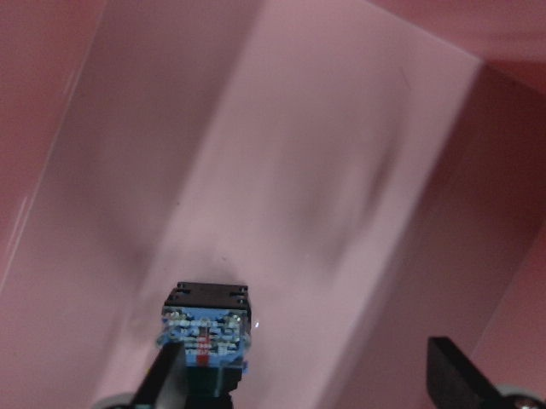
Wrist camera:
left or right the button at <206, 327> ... left
